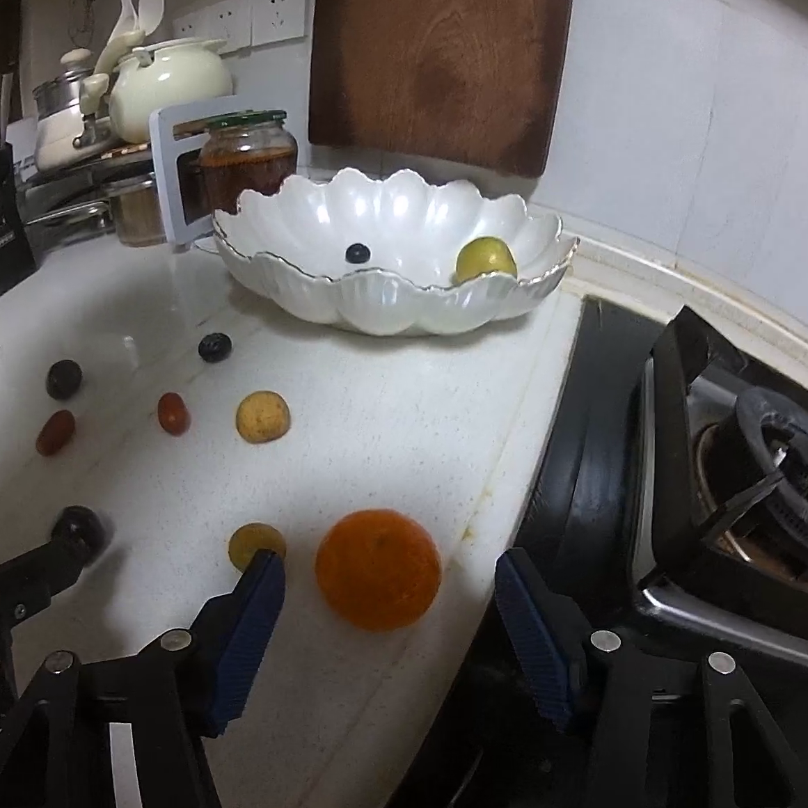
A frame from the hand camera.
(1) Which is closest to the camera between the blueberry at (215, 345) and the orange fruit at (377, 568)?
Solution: The orange fruit is closest.
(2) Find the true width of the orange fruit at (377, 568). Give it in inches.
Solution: Around 1.7 in across.
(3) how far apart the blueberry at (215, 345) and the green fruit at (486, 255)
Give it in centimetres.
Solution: Just about 20.1 cm.
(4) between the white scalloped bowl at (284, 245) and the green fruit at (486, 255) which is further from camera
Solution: The white scalloped bowl lies farther out.
